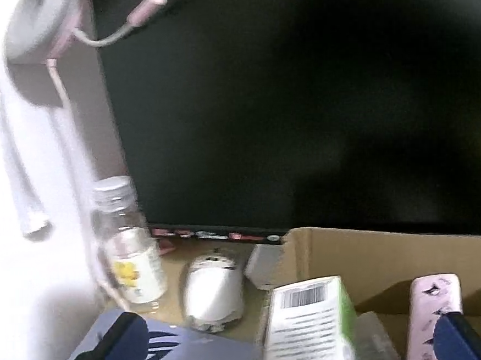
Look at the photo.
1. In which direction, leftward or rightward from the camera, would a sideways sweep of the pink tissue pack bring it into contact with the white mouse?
leftward
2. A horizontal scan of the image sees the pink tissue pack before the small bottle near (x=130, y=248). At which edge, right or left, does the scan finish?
left
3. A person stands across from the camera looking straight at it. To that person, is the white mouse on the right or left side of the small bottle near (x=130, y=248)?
left
